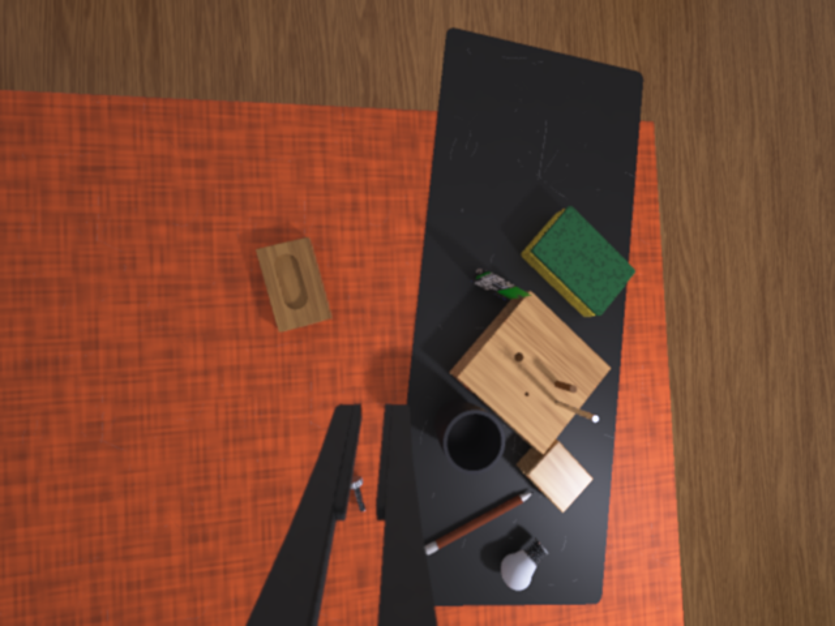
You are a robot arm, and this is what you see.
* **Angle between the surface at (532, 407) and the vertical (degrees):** 90
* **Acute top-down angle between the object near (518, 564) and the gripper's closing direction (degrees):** 40
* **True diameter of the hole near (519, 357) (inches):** 0.4
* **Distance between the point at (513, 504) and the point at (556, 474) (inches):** 2.1
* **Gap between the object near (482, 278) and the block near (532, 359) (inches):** 0.2
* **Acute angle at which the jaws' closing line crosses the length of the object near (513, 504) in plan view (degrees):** 24
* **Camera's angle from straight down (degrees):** 9
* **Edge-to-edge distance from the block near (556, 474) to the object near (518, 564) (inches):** 1.4
